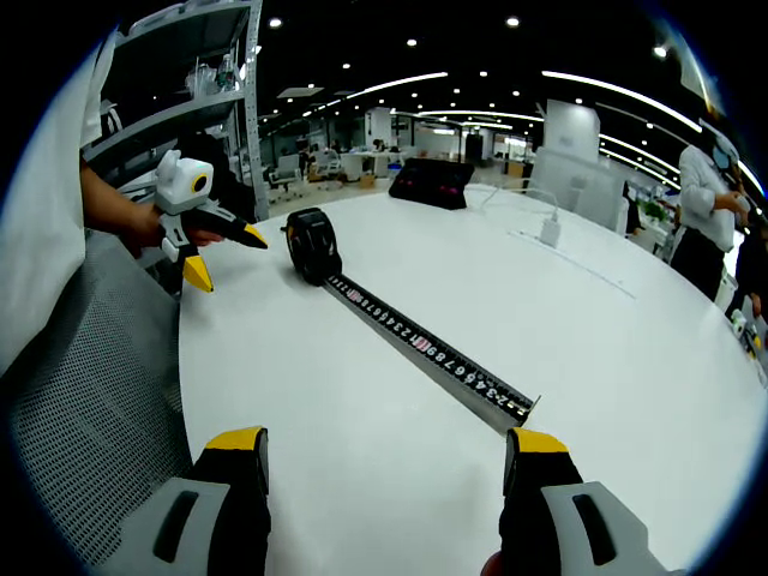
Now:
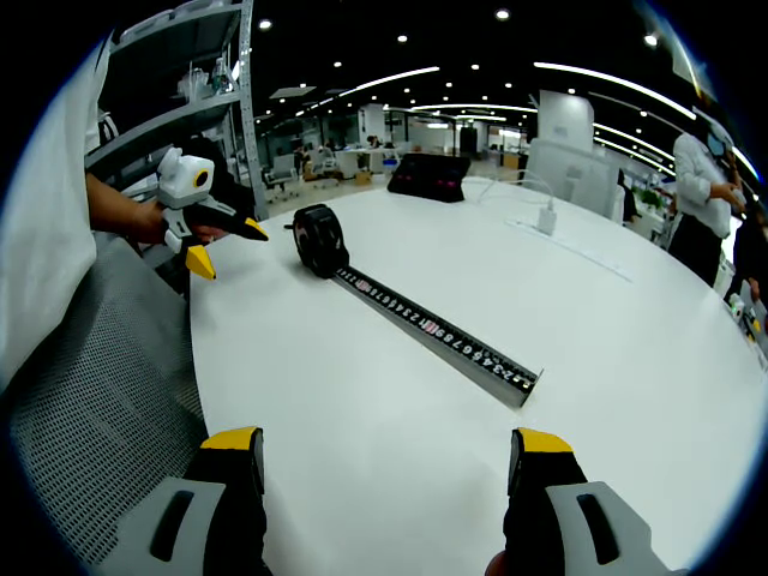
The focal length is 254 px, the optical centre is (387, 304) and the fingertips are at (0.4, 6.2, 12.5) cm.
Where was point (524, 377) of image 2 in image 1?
[518, 404]
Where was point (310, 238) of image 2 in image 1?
[302, 243]
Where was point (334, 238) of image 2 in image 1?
[326, 244]
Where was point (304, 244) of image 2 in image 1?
[296, 249]
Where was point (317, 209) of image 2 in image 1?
[311, 213]
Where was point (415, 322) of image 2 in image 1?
[406, 337]
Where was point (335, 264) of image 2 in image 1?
[327, 271]
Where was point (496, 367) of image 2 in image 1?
[489, 391]
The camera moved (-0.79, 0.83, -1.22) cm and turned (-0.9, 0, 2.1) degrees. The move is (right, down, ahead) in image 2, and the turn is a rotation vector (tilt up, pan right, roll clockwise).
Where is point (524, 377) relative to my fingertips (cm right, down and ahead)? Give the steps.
Same point in image 1: (518, 404)
Lens distortion: too large to triangulate
Depth by eye ≈ 16.3 cm
Right of the camera ≈ 10.1 cm
Down from the camera ≈ 5.4 cm
Offset = (right, down, depth) - fingertips = (10.1, 5.4, 16.3) - (0.4, 6.2, 12.5) = (9.7, -0.8, 3.8) cm
Between the fingers? no
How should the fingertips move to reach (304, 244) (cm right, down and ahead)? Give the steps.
Same point in image 1: (296, 249)
Lens distortion: small
With the camera's turn undone = (296, 249) rotated by (0.9, 0, -2.1) degrees = (294, 248)
Shift in x = 294 - 304 = -10 px
Pixels from centre = 294 - 387 = -93 px
Depth = (focal length × move right - pixels from centre × move ahead) / shift = (254 × (-0.79) - (-93) × (-1.22)) / (-10) = (-200.66 - 113.46) / (-10) = -314.12 / (-10) = 31.4 cm
Right of the camera ≈ -10.9 cm
Down from the camera ≈ -7.9 cm
Offset = (right, down, depth) - fingertips = (-10.9, -7.9, 31.4) - (0.4, 6.2, 12.5) = (-11.3, -14.1, 18.9) cm
Between the fingers? no
